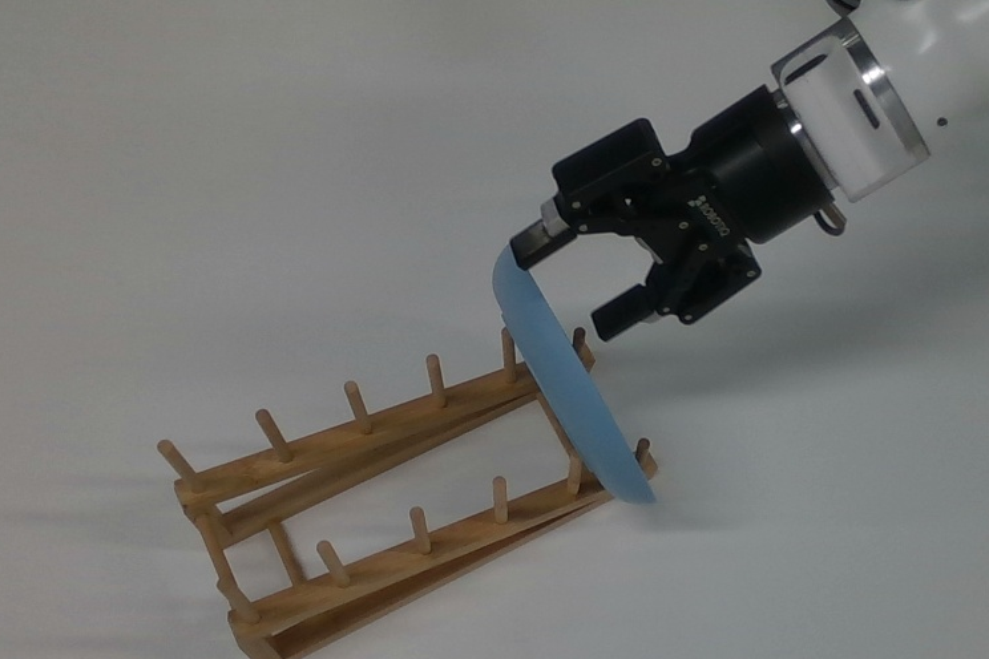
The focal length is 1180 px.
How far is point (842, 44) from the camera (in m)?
0.585
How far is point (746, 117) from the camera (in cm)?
62.6
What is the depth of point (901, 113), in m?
0.599
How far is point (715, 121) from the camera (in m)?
0.638
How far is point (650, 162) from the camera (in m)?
0.612
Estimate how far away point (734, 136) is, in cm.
62.5
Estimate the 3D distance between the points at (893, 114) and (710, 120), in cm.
10.0
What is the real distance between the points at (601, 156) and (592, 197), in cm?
2.2
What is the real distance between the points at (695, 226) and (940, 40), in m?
0.159
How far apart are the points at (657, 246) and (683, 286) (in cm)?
3.7
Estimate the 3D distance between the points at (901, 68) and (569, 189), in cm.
17.8
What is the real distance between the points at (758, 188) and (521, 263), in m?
0.133
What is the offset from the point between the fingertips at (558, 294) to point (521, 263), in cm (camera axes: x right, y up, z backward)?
-2.0, 1.4, 4.3
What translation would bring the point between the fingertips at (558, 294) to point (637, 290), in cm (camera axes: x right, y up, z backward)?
4.7, 0.4, -2.8
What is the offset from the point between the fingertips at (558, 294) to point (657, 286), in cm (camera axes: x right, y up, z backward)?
5.9, 0.6, -2.4
